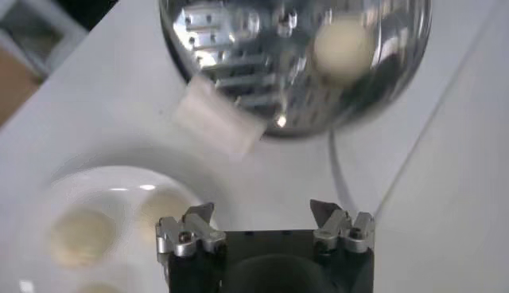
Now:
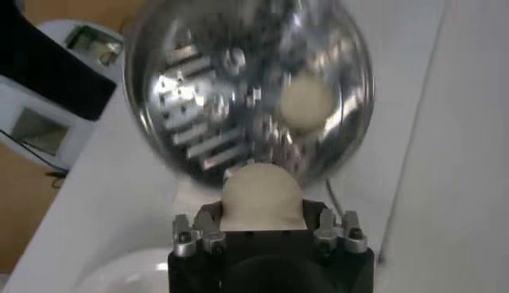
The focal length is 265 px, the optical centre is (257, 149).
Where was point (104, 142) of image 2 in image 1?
[108, 36]
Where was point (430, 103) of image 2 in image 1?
[456, 90]
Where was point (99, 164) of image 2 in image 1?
[98, 59]
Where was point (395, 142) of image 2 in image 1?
[412, 120]
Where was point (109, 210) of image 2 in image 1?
[100, 112]
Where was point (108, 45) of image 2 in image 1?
out of view
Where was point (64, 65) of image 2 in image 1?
out of view
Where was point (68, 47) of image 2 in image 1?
out of view
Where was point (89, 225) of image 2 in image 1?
[75, 123]
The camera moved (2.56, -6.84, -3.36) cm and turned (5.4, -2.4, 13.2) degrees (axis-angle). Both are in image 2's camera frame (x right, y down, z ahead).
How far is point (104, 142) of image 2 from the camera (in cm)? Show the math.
In image 1: (108, 36)
Lens distortion: small
With the camera's turn undone = (108, 36) rotated by (-5.4, 2.4, -13.2) degrees = (108, 100)
Disparity in y = 100 - 142 = -42 px
Pixels from centre = 100 - 149 = -49 px
Depth = (focal length × move down - pixels from centre × move ahead) / disparity = (265 × (-6.84) - (-49) × (-3.36)) / (-42) = (-1812.6 - 164.64) / (-42) = -1977.24 / (-42) = 47.1 cm
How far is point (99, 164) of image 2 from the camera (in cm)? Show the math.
In image 1: (98, 59)
Lens distortion: small
With the camera's turn undone = (98, 59) rotated by (-5.4, 2.4, -13.2) degrees = (103, 123)
Disparity in y = 123 - 164 = -41 px
Pixels from centre = 123 - 149 = -26 px
Depth = (focal length × move down - pixels from centre × move ahead) / disparity = (265 × (-6.84) - (-26) × (-3.36)) / (-41) = (-1812.6 - 87.36) / (-41) = -1899.96 / (-41) = 46.3 cm
